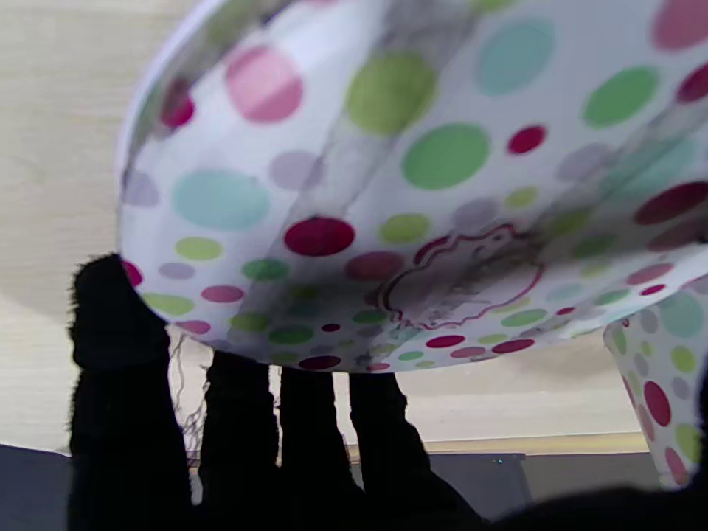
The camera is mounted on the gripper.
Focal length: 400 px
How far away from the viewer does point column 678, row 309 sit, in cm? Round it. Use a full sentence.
The camera sees point column 678, row 309 at a depth of 13 cm.
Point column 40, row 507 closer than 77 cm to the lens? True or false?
True
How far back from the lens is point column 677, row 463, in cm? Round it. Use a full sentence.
The distance between the lens and point column 677, row 463 is 13 cm.
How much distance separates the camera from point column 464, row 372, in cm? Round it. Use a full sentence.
Point column 464, row 372 appears at a camera distance of 22 cm.
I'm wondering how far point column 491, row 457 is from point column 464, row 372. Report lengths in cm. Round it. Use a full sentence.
The direct distance between point column 464, row 372 and point column 491, row 457 works out to 28 cm.
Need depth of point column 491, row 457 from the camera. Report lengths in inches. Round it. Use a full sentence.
Point column 491, row 457 sits 17 in from the camera.
